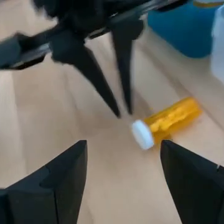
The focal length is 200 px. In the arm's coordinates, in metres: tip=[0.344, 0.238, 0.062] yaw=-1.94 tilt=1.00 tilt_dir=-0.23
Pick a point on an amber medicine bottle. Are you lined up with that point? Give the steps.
Amber medicine bottle: pixel (168, 121)
Where the gripper would land if lowered vertically: (134, 186)
Gap right in the picture ~ 0.036 m
Gap up in the picture ~ 0.053 m
Picture right, in the arm's axes = (cos(yaw), sin(yaw)) = (cos(-1.94), sin(-1.94)) = (-0.361, -0.933)
Picture up, in the arm's axes = (-sin(yaw), cos(yaw)) = (0.933, -0.361)
Move = gap right * picture right + gap up * picture up = 0.036 * (-0.361, -0.933) + 0.053 * (0.933, -0.361) = (0.036, -0.053) m
Target = tip + move = (0.344, 0.238) + (0.036, -0.053) = (0.380, 0.185) m
Length of the move = sqrt(0.036**2 + (-0.053)**2) = 0.064 m
Lined up (within 0.02 m)? 0.064 >= 0.02, so no
